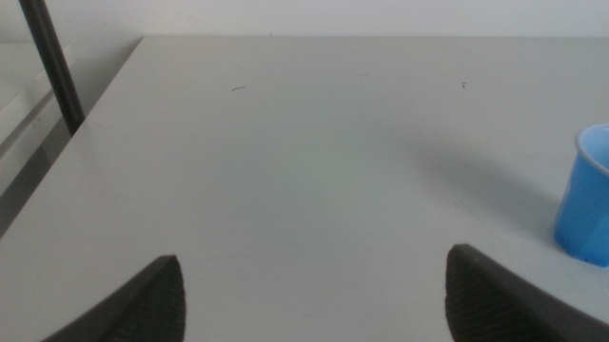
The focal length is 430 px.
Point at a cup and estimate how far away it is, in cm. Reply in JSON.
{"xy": [585, 198], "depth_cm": 27.2}
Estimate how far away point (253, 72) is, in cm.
51.8
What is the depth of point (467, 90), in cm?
48.6
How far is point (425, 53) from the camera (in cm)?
56.9
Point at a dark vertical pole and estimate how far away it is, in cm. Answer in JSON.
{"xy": [52, 62], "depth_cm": 39.2}
